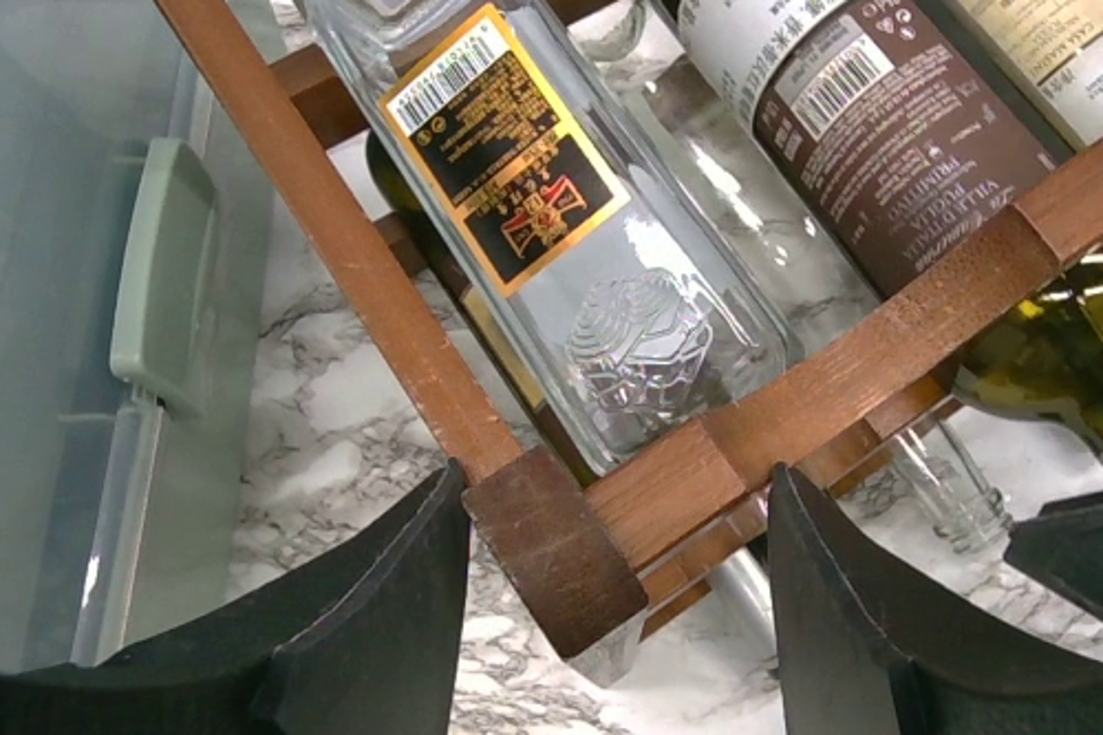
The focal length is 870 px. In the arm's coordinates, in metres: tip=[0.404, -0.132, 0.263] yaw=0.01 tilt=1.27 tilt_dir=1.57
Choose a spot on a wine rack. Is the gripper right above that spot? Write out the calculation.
Wine rack: pixel (612, 557)
Spot straight below the gripper: (621, 488)
Gap right in the picture ≈ -0.001 m
Gap up in the picture ≈ -0.015 m
Picture right, in the arm's axes = (cos(yaw), sin(yaw)) = (cos(0.01), sin(0.01)) = (1.000, 0.010)
Picture up, in the arm's axes = (-sin(yaw), cos(yaw)) = (-0.010, 1.000)
Move = gap right · picture right + gap up · picture up = -0.001 · (1.000, 0.010) + (-0.015) · (-0.010, 1.000) = (-0.001, -0.015) m
New position = tip + move = (0.404, -0.132) + (-0.001, -0.015) = (0.403, -0.147) m
Distance to move = √((-0.001)² + (-0.015)²) = 0.015 m
Lined up (within 0.02 m)? 0.015 < 0.02, so yes
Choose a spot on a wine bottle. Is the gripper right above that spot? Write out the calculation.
Wine bottle: pixel (620, 301)
Spot straight below the gripper: (621, 488)
Gap right in the picture ≈ 0.000 m
Gap up in the picture ≈ 0.067 m
Picture right, in the arm's axes = (cos(yaw), sin(yaw)) = (cos(0.01), sin(0.01)) = (1.000, 0.010)
Picture up, in the arm's axes = (-sin(yaw), cos(yaw)) = (-0.010, 1.000)
Move = gap right · picture right + gap up · picture up = 0.000 · (1.000, 0.010) + 0.067 · (-0.010, 1.000) = (-0.001, 0.067) m
New position = tip + move = (0.404, -0.132) + (-0.001, 0.067) = (0.403, -0.065) m
Distance to move = √((-0.001)² + 0.067²) = 0.067 m
Lined up (within 0.02 m)? 0.067 ≥ 0.02, so no
